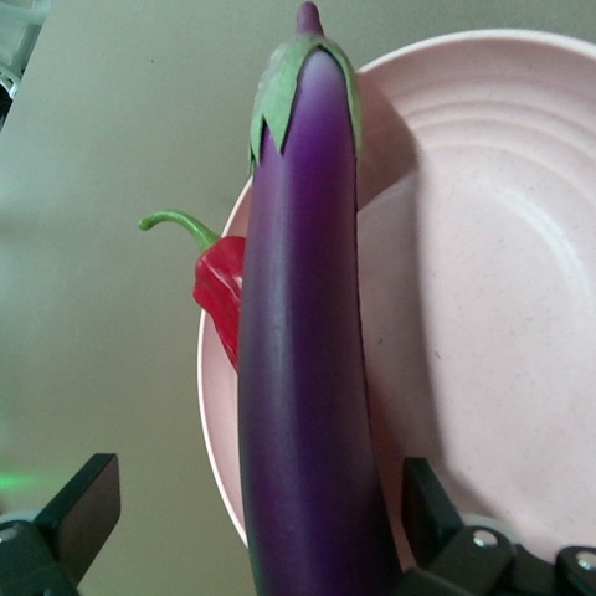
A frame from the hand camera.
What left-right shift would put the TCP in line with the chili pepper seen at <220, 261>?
Estimate: 0.8 inches left.
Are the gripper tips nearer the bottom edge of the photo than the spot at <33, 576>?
No.
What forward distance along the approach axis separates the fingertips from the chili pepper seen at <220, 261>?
That'd be 1.6 inches.
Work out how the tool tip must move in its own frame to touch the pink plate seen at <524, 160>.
Go 3.3 inches right, 4.3 inches up and 0.1 inches back.
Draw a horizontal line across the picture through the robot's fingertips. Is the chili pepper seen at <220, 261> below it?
No.
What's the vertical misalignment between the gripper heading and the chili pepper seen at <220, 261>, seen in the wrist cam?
The chili pepper seen at <220, 261> is 3.0 inches up.
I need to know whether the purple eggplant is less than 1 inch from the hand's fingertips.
no
